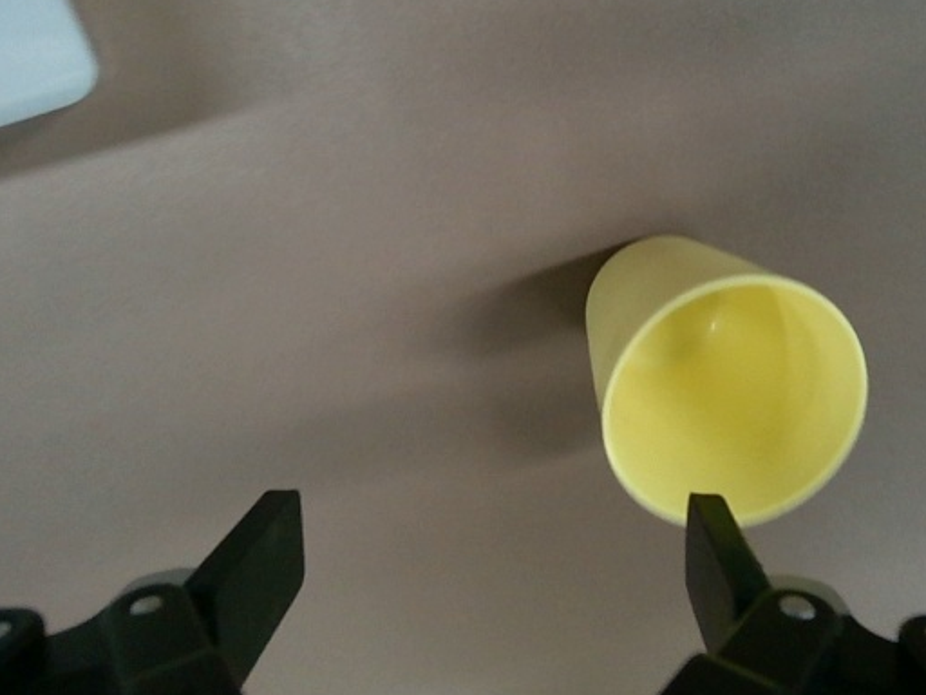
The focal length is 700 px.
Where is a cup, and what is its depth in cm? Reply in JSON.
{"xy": [731, 379], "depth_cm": 24.9}
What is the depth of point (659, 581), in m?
0.310
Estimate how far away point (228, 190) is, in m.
0.241
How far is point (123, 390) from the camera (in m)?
0.257
